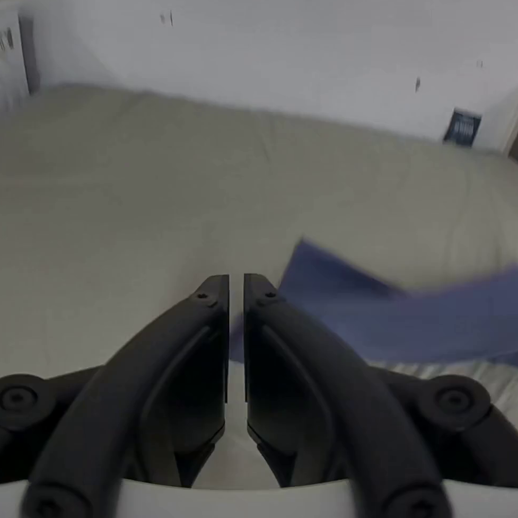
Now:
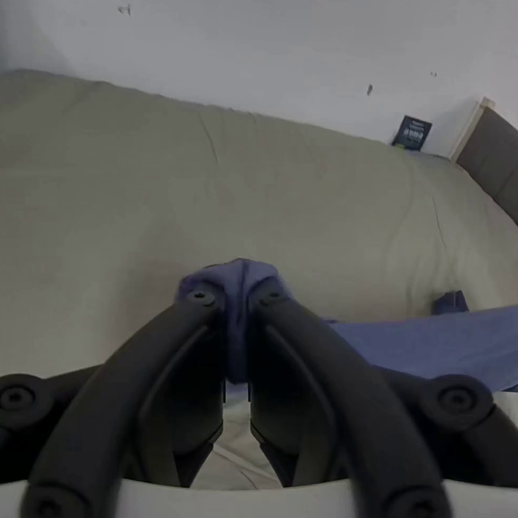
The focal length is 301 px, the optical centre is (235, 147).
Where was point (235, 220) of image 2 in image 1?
[290, 223]
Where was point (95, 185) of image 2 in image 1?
[146, 191]
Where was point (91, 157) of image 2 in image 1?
[141, 165]
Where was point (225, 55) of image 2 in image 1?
[269, 59]
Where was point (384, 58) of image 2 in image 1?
[429, 51]
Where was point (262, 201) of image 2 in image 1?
[316, 202]
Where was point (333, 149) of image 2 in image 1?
[385, 147]
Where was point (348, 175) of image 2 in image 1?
[401, 174]
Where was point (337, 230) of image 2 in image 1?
[394, 230]
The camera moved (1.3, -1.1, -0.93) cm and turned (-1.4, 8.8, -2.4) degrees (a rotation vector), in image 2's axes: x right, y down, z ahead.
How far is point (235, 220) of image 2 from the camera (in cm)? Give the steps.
In image 1: (290, 223)
Lens distortion: small
Without the rotation = (290, 223) rotated by (1.4, -8.8, 2.4) degrees = (240, 215)
Shift in x = 240 - 235 = 5 px, too small to triangulate
Depth ≈ 63.3 cm
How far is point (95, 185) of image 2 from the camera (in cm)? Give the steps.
In image 1: (146, 191)
Lens distortion: too large to triangulate
Depth ≈ 61.1 cm
